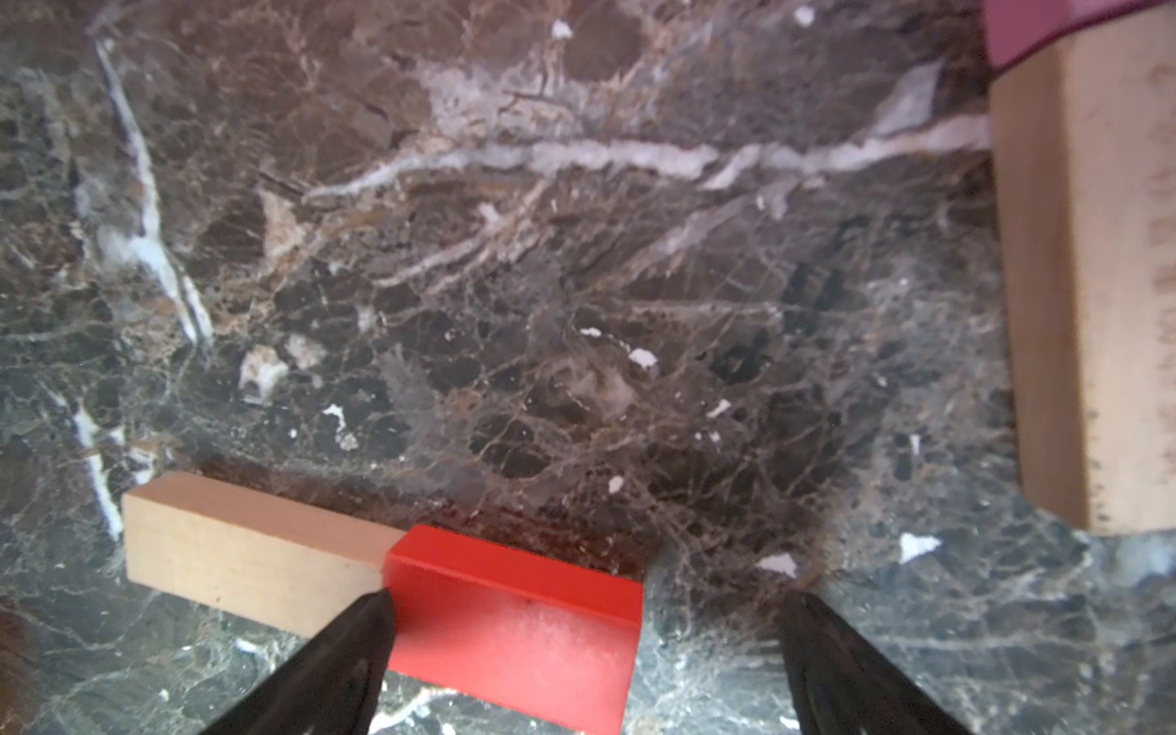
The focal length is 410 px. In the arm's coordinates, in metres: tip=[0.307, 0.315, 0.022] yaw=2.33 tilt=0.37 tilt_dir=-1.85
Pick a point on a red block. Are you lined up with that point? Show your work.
Red block: pixel (516, 629)
Where the gripper would land: (585, 613)
Offset right in the picture: about -0.015 m
Offset up in the picture: about -0.001 m
Picture right, in the arm's axes = (cos(yaw), sin(yaw)) = (cos(2.33), sin(2.33)) = (-0.688, 0.725)
Picture up, in the arm's axes = (-sin(yaw), cos(yaw)) = (-0.725, -0.688)
Move = offset right * picture right + offset up * picture up = -0.015 * (-0.688, 0.725) + (-0.001) * (-0.725, -0.688) = (0.011, -0.010) m
Goal = tip + move = (0.307, 0.315) + (0.011, -0.010) = (0.318, 0.305) m
Distance to move = sqrt(0.011^2 + (-0.010)^2) = 0.015 m
Lined up (within 0.02 m)? 0.015 < 0.02, so yes
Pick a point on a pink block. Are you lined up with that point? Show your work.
Pink block: pixel (1026, 24)
Where the gripper would land: (585, 613)
Offset right in the picture: about 0.071 m
Offset up in the picture: about 0.107 m
Picture right, in the arm's axes = (cos(yaw), sin(yaw)) = (cos(2.33), sin(2.33)) = (-0.688, 0.725)
Picture up, in the arm's axes = (-sin(yaw), cos(yaw)) = (-0.725, -0.688)
Move = offset right * picture right + offset up * picture up = 0.071 * (-0.688, 0.725) + 0.107 * (-0.725, -0.688) = (-0.126, -0.022) m
Goal = tip + move = (0.307, 0.315) + (-0.126, -0.022) = (0.181, 0.293) m
Distance to move = sqrt((-0.126)^2 + (-0.022)^2) = 0.128 m
Lined up (within 0.02 m)? 0.128 >= 0.02, so no
